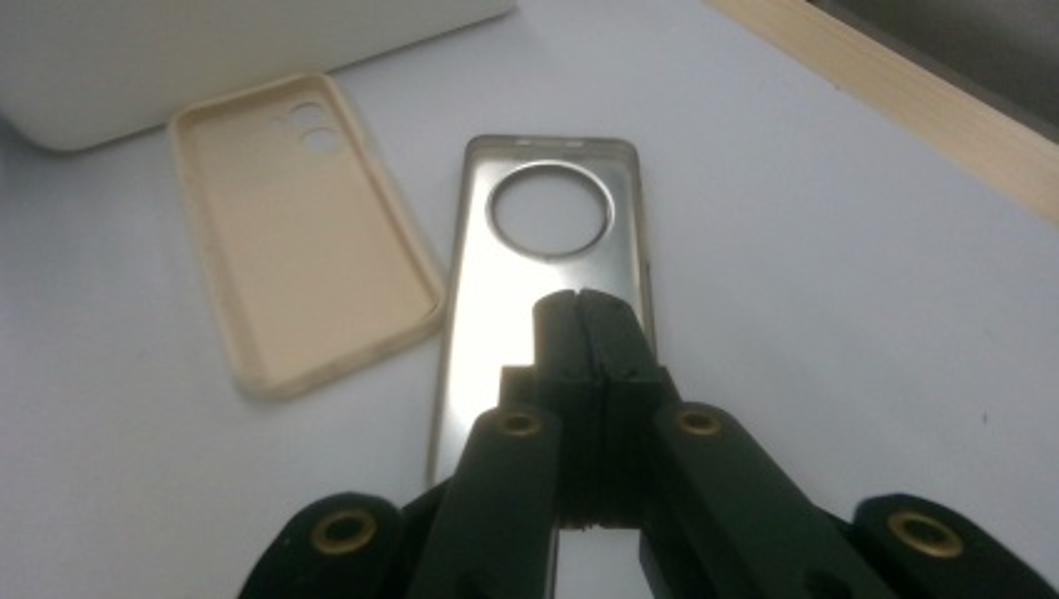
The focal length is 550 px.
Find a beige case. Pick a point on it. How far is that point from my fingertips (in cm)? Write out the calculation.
Where the fingertips would meet: at (571, 331), depth ≈ 11.2 cm
Beige case: at (320, 270), depth ≈ 22.4 cm
Ahead = object depth − fingertip depth = 22.4 − 11.2 = 11.2 cm
Right of the fingertips ≈ -9.5 cm
Down from the fingertips ≈ -1.8 cm
Straight-line distance = √(ahead² + right² + down²) = √(11.2² + (-9.5)² + (-1.8)²) = 14.8 cm
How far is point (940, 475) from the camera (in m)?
0.186
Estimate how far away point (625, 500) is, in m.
0.076
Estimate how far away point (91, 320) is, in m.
0.210
